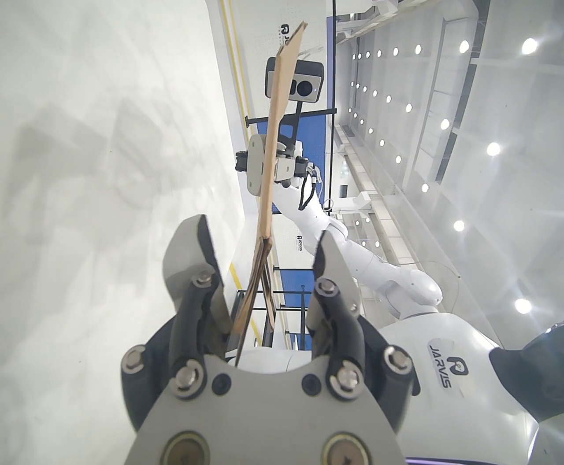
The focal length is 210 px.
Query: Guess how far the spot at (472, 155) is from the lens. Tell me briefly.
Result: Maybe 3.61 metres.
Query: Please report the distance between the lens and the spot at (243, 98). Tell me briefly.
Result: Its depth is about 2.58 metres.
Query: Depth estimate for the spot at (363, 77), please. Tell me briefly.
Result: It's 6.15 metres away.
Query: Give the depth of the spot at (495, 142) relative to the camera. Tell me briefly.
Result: Around 3.17 metres.
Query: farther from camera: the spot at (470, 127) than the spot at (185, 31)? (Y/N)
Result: Y.
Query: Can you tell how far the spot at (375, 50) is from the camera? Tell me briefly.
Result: Depth: 5.57 metres.
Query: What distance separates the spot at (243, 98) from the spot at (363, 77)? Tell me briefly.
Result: 5.71 metres
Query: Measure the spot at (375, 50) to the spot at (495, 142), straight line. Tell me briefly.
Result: They're about 4.44 metres apart.
